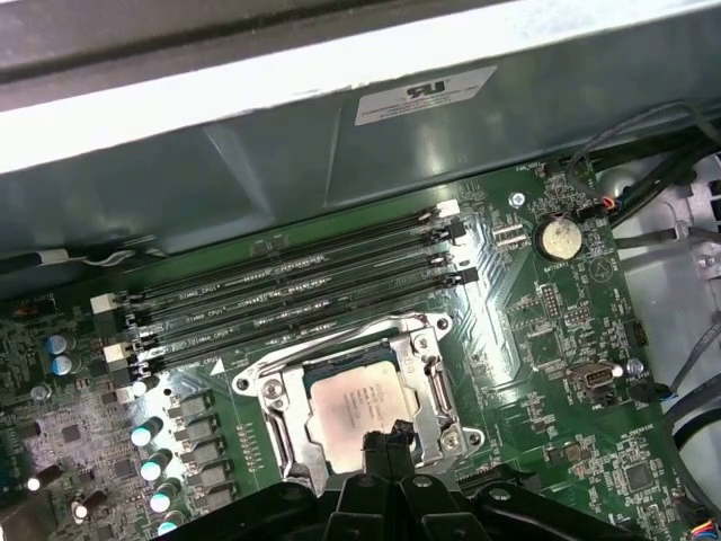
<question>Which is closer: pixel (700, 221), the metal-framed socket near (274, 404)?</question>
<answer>The metal-framed socket near (274, 404).</answer>
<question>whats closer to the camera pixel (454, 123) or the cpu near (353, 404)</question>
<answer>Pixel (454, 123).</answer>
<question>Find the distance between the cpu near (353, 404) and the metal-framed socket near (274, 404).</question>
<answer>3.5 cm.</answer>
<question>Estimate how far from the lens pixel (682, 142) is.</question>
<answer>24.0 cm.</answer>
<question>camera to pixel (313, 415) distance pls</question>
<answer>19.6 cm.</answer>
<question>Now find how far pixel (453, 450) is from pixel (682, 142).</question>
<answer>20.5 cm.</answer>
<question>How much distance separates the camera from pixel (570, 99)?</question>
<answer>13.4 cm.</answer>
